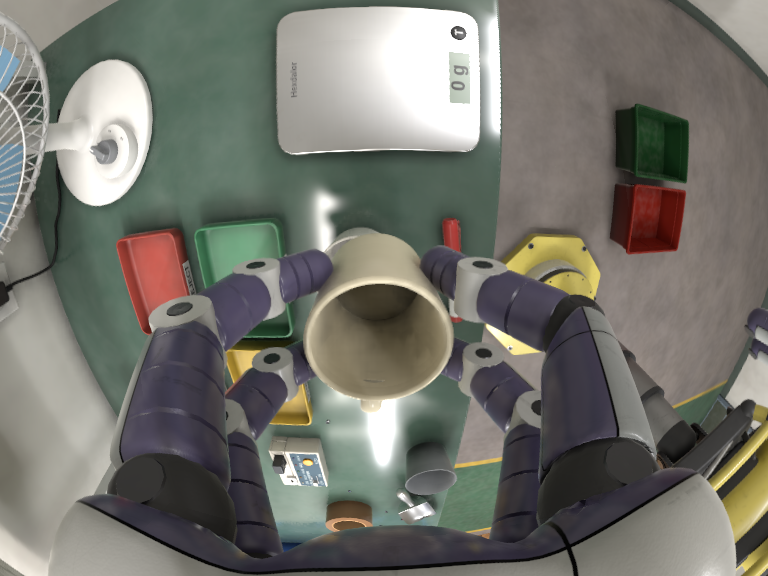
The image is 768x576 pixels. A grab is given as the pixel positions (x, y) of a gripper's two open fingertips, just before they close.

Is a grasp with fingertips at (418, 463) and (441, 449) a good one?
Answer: No

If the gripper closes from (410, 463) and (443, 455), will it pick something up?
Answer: No

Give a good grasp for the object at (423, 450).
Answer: [[401, 464], [452, 454]]

